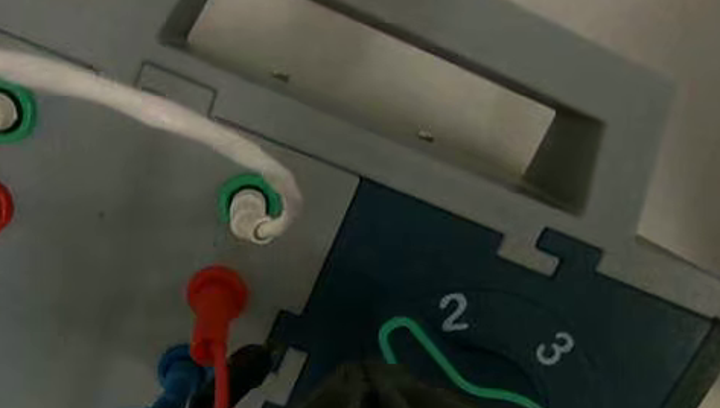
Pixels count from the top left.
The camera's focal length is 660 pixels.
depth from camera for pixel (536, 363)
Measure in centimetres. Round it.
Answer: 16
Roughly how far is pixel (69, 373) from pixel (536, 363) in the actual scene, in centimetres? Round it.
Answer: 12
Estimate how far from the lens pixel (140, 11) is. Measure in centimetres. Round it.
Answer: 14
